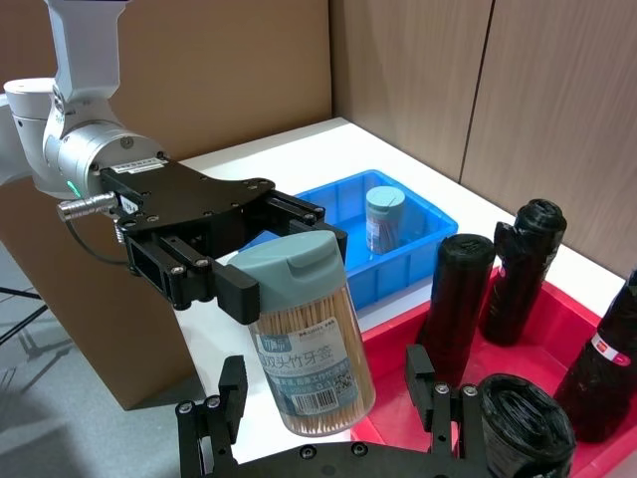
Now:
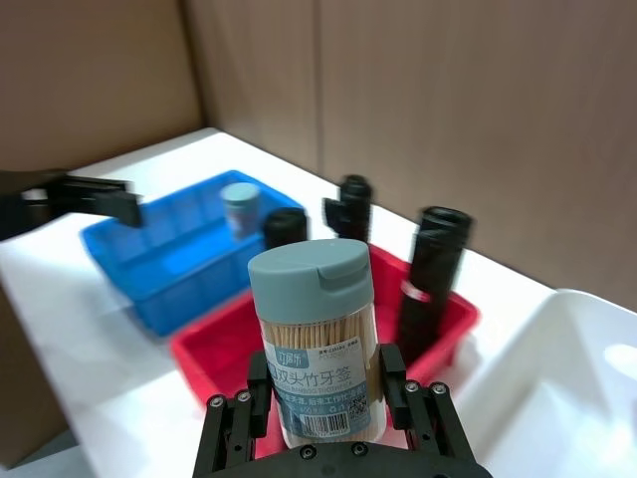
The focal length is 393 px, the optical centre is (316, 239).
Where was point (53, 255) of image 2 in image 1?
hidden
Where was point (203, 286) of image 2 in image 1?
hidden
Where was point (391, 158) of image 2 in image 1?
[558, 175]
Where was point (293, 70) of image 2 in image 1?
[448, 66]
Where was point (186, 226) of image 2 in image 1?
hidden
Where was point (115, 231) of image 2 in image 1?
hidden
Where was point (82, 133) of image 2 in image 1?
[222, 117]
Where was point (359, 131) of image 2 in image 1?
[521, 140]
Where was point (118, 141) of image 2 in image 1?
[253, 127]
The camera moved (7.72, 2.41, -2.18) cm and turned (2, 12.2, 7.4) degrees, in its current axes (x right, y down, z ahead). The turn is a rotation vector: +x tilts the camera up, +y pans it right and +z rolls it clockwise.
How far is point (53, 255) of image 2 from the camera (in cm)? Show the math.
In image 1: hidden, so can't triangulate
Depth ≈ 56.3 cm
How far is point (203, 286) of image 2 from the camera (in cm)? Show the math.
In image 1: hidden, so can't triangulate
Depth ≈ 44.7 cm
